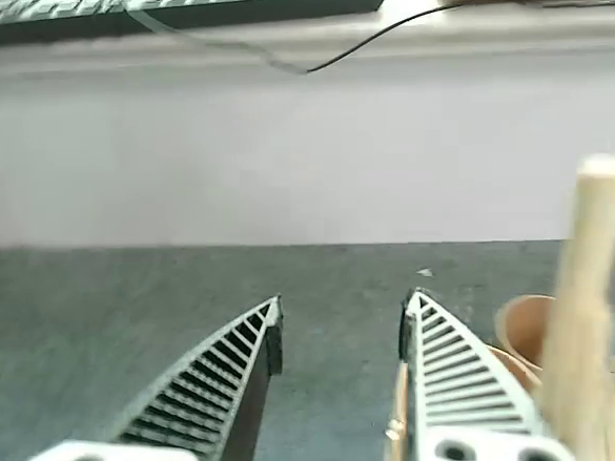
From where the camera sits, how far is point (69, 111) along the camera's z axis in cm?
50.2

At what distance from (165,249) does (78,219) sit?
0.367ft

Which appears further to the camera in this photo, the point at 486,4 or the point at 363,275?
the point at 363,275

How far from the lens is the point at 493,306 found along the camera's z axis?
1.708 feet

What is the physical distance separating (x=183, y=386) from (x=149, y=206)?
51.9cm

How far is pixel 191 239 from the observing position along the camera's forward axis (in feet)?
2.012

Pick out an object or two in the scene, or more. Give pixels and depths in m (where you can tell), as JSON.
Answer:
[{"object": "pale wall", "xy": [287, 154], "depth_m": 0.523}, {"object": "chopstick", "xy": [586, 301]}]

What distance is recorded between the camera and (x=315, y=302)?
0.543m

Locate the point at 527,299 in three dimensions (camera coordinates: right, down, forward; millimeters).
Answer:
(191, 61, 416)

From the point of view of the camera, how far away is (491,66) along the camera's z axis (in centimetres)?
44.6

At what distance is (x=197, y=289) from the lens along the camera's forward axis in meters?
0.573

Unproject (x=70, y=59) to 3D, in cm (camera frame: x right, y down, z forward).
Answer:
(-21.8, -15.8, 44.0)

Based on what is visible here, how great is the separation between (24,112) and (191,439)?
1.750 feet

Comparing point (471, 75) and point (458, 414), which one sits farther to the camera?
point (471, 75)

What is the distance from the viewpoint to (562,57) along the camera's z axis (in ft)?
1.432

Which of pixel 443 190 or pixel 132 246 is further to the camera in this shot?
pixel 132 246

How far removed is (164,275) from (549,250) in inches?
18.66

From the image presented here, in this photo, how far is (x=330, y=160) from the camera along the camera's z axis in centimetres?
52.6
